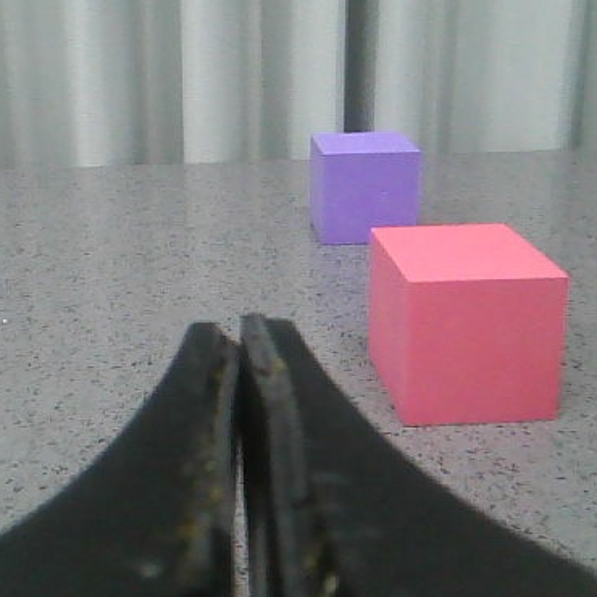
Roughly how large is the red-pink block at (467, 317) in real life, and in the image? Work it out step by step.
Real size ≈ 8.3 cm
Edges: (467, 225), (467, 421)
Size in the image = 421 - 225 = 196 px
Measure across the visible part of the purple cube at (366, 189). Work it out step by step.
Real size ≈ 7.5 cm
Edges: (366, 133), (366, 242)
Size in the image = 242 - 133 = 109 px
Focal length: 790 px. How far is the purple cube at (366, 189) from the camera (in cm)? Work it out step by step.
Depth = focal length × real size / size in the image = 790 × 7.5 / 109 = 54.4 cm
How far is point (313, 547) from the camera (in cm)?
6.4
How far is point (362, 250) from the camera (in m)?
0.50
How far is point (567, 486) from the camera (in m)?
0.27
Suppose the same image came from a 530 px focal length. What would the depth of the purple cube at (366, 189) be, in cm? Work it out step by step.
Depth = focal length × real size / size in the image = 530 × 7.5 / 109 = 36.5 cm
